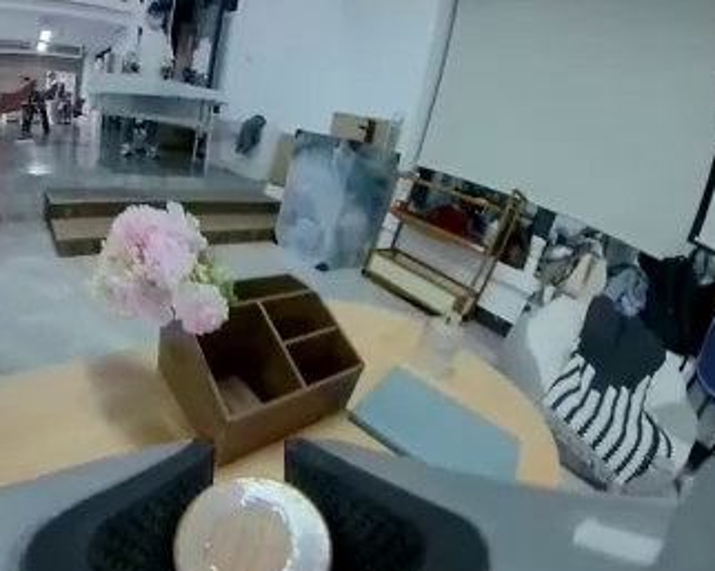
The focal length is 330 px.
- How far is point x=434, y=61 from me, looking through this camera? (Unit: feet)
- 6.7 feet.
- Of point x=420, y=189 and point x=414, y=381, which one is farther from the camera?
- Point x=420, y=189.
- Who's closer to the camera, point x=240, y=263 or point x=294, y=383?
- Point x=294, y=383.
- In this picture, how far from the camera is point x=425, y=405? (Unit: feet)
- 1.5 feet.
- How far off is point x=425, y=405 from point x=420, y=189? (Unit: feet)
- 6.9 feet.
